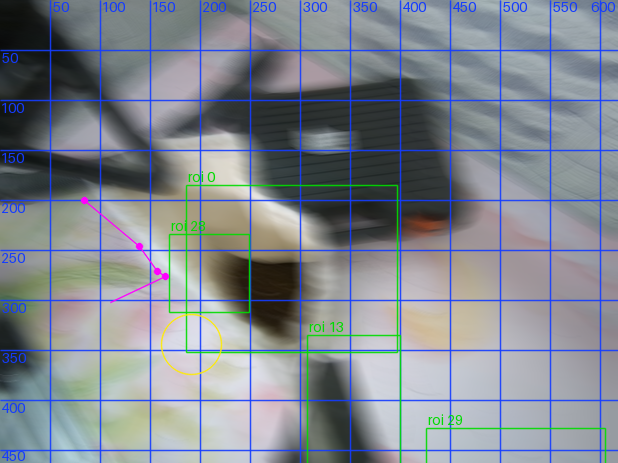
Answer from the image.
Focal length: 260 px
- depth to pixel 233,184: 17.3 cm
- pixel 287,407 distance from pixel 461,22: 59.0 cm
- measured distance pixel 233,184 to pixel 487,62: 46.1 cm
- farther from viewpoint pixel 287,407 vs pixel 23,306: pixel 23,306
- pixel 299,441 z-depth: 6.3 cm
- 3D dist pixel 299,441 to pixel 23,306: 59.0 cm
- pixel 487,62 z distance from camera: 39.7 cm
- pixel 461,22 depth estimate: 38.6 cm
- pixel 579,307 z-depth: 37.7 cm
